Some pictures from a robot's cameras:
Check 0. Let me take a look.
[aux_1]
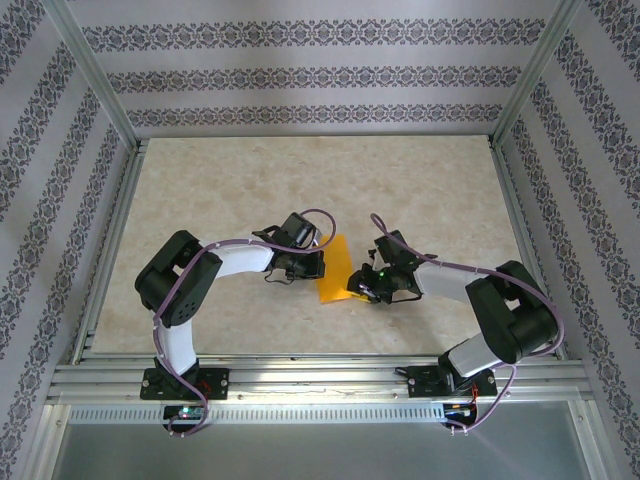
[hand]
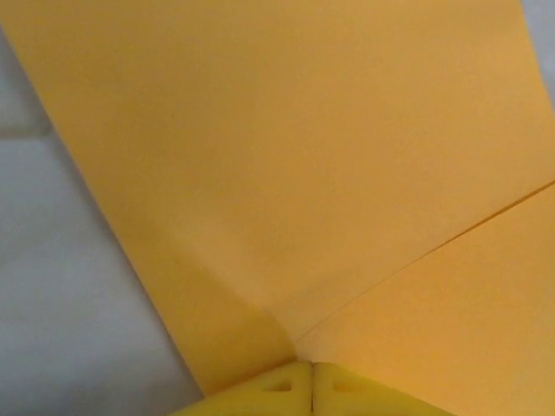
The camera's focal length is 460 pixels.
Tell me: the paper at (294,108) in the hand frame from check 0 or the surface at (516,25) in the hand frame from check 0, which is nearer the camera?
paper at (294,108) in the hand frame from check 0
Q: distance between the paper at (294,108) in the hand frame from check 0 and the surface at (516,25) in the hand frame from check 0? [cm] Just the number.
6.2
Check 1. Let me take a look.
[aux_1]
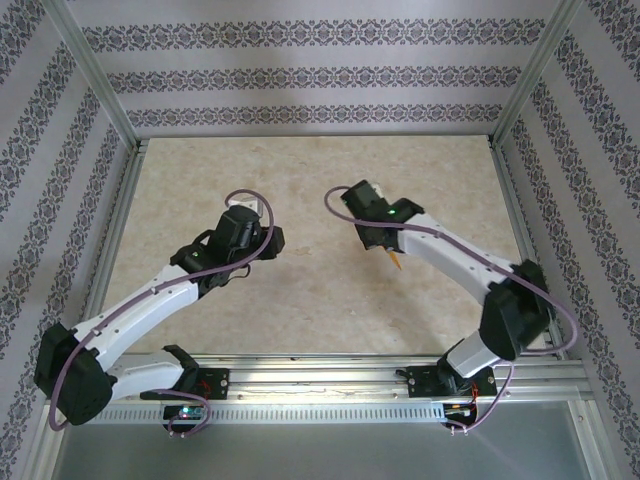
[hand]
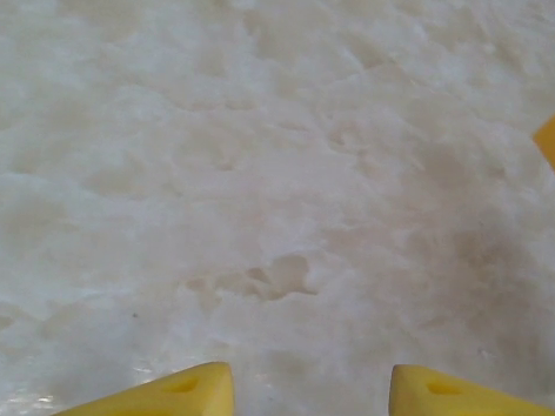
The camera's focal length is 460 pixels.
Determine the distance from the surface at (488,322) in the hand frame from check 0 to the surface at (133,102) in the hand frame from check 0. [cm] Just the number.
10.1
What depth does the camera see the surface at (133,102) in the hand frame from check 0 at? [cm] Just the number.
6.8
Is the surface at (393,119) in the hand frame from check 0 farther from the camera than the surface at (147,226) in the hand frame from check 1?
No.
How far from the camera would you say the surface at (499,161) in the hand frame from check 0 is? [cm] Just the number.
10.8
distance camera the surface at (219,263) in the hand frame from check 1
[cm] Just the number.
27.3
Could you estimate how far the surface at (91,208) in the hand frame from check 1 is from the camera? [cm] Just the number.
26.0
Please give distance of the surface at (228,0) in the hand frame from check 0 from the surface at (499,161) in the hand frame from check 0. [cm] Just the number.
7.4
